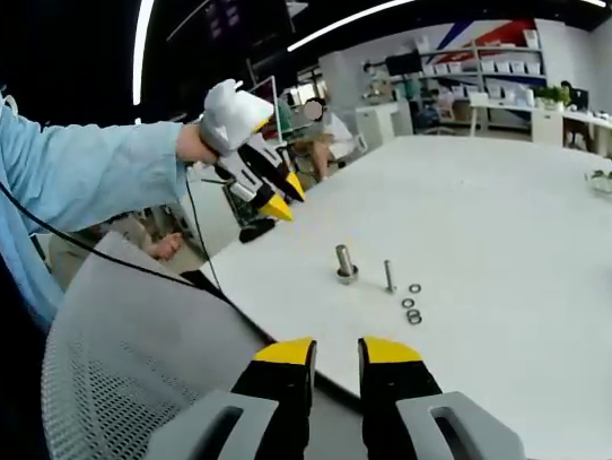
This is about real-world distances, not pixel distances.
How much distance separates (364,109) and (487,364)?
418.4 cm

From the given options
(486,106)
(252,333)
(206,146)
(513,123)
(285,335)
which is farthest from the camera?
(513,123)

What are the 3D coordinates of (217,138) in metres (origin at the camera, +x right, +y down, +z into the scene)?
(-0.107, -0.109, 0.257)

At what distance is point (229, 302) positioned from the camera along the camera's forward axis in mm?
462

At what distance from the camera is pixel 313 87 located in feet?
17.018

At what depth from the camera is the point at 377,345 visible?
93 mm

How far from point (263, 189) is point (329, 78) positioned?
5.920 metres

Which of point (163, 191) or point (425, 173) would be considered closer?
point (163, 191)

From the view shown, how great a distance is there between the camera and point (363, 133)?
372.3 cm

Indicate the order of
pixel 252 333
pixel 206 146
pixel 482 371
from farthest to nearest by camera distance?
pixel 252 333, pixel 206 146, pixel 482 371

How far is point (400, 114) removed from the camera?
388.0 centimetres

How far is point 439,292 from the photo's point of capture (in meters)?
0.301

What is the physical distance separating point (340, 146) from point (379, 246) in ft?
8.383

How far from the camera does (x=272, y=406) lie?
56mm

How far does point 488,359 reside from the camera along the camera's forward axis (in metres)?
0.184

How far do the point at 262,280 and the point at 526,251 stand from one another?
1.677 ft

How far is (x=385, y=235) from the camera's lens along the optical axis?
0.469 metres

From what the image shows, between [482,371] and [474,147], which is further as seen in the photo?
[474,147]

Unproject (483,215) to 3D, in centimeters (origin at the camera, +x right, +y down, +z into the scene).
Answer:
(37.5, -3.3, 40.4)

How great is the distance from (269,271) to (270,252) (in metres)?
0.077

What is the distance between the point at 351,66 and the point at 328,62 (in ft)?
2.146

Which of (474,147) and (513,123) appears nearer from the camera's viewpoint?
(474,147)

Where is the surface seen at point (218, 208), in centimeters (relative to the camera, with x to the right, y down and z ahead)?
(-93.4, -22.9, 242.2)
